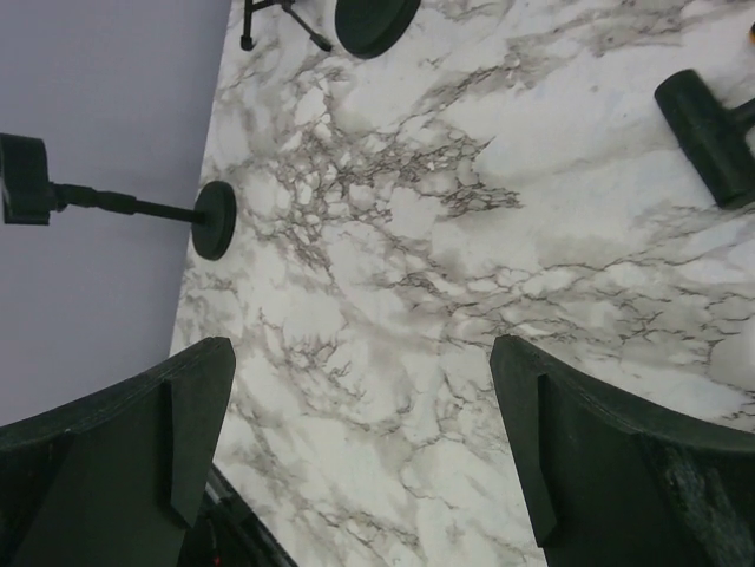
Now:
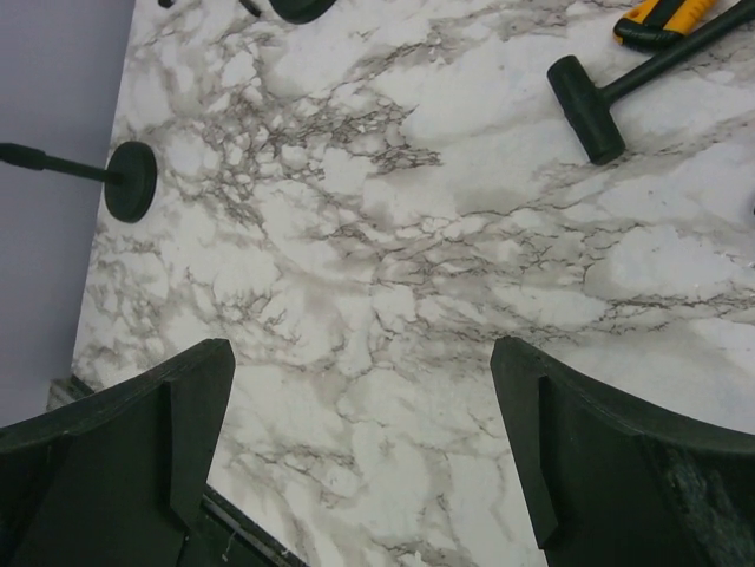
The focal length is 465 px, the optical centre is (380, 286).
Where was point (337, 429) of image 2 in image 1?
[401, 501]
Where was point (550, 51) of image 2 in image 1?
[658, 64]
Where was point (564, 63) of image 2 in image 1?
[679, 80]
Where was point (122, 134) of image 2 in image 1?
[208, 173]
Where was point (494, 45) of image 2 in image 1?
[585, 63]
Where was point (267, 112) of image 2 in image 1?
[336, 150]
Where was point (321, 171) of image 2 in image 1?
[388, 213]
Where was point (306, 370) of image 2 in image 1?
[369, 430]
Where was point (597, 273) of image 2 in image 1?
[729, 352]
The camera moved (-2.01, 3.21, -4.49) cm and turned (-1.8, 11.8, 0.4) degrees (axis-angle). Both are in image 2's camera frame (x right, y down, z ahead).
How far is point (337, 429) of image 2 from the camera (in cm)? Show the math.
Same point in image 1: (401, 501)
Lens distortion: small
Without the rotation = (401, 501) rotated by (1.8, -11.8, -0.4) degrees = (306, 486)
Disparity in y = 486 − 429 = 57 px
Pixels from centre = 486 − 286 = 200 px
Depth = (focal length × move down − pixels from centre × move ahead) ÷ disparity = (465 × 3.21 − 200 × (-4.49)) ÷ 57 = (1492.65 − (-898)) ÷ 57 = 2390.65 ÷ 57 = 41.9 cm
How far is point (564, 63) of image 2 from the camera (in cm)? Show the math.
Same point in image 1: (679, 80)
Lens distortion: small
Without the rotation = (679, 80) rotated by (1.8, -11.8, -0.4) degrees = (560, 82)
Disparity in y = 82 − 63 = 19 px
Pixels from centre = 82 − 286 = -204 px
Depth = (focal length × move down − pixels from centre × move ahead) ÷ disparity = (465 × 3.21 − (-204) × (-4.49)) ÷ 19 = (1492.65 − 915.96) ÷ 19 = 576.69 ÷ 19 = 30.4 cm
